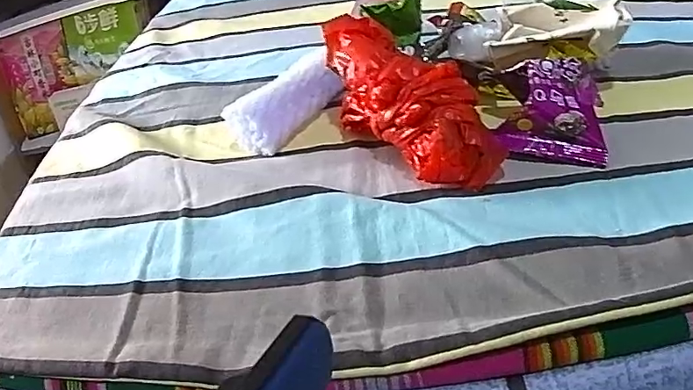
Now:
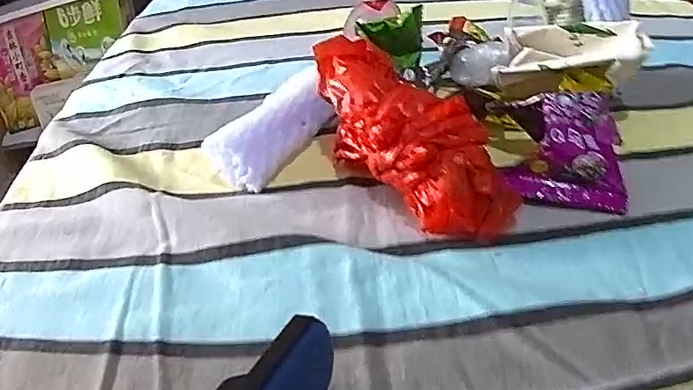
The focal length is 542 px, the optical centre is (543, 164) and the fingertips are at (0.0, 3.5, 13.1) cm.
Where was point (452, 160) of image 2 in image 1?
[444, 115]
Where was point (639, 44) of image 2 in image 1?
[618, 15]
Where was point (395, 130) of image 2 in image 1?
[393, 90]
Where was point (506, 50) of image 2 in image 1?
[498, 28]
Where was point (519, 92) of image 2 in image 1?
[508, 62]
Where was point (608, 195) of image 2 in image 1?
[588, 150]
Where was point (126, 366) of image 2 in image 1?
[148, 303]
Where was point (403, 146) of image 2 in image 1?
[400, 104]
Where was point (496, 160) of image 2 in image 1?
[487, 122]
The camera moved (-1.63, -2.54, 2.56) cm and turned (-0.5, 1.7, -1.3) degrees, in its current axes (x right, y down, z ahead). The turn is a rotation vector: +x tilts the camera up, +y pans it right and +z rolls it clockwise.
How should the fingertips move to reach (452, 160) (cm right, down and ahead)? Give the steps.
Same point in image 1: (444, 115)
Lens distortion: small
With the camera's turn undone = (444, 115) rotated by (0.5, -1.7, 1.3) degrees = (428, 107)
Parallax in y = 107 - 160 = -53 px
Pixels from centre = 107 - 164 = -57 px
Depth = (focal length · move down - pixels from centre · move ahead) / parallax = (542 · (-2.54) - (-57) · 2.56) / (-53) = (-1376.68 - (-145.92)) / (-53) = -1230.76 / (-53) = 23.2 cm
Right of the camera = (x - centre x) · depth / focal length = (452 - 543) · 23.2 / 542 = -3.9 cm
Down from the camera = (y - centre y) · depth / focal length = (160 - 164) · 23.2 / 542 = -0.2 cm
From the fingertips = (right, down, depth) - fingertips = (-3.9, -0.2, 23.2) - (0.0, 3.5, 13.1) = (-3.9, -3.7, 10.1) cm
If I closed now, would that point be between the fingertips? no
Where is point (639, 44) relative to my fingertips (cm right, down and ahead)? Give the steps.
Same point in image 1: (618, 15)
Lens distortion: small
With the camera's turn undone = (618, 15) rotated by (0.5, -1.7, 1.3) degrees = (605, 12)
Parallax in x = 605 - 639 = -34 px
Pixels from centre = 605 - 543 = 62 px
Depth = (focal length · move right - pixels from centre · move ahead) / parallax = (542 · (-1.63) - 62 · 2.56) / (-34) = (-883.46 - 158.72) / (-34) = -1042.18 / (-34) = 30.7 cm
Right of the camera ≈ 5.6 cm
Down from the camera ≈ -7.0 cm
From the fingertips = (right, down, depth) - fingertips = (5.6, -7.0, 30.7) - (0.0, 3.5, 13.1) = (5.6, -10.5, 17.6) cm
If I closed now, would that point be between the fingertips? no
